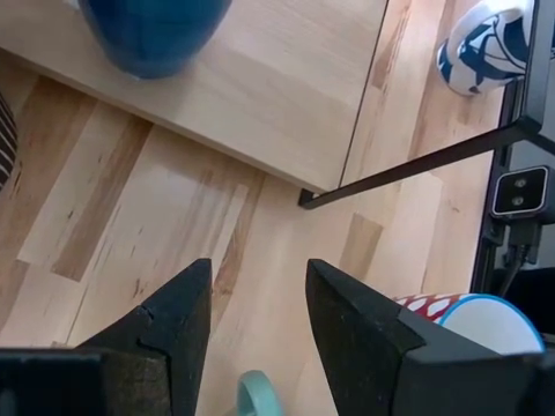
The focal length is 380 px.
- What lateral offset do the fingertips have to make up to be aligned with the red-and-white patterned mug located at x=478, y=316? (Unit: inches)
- Right: 5.3 inches
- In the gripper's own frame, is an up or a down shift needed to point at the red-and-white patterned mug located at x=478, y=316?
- Down
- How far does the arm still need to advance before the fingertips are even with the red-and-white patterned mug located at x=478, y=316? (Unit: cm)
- About 8.7 centimeters
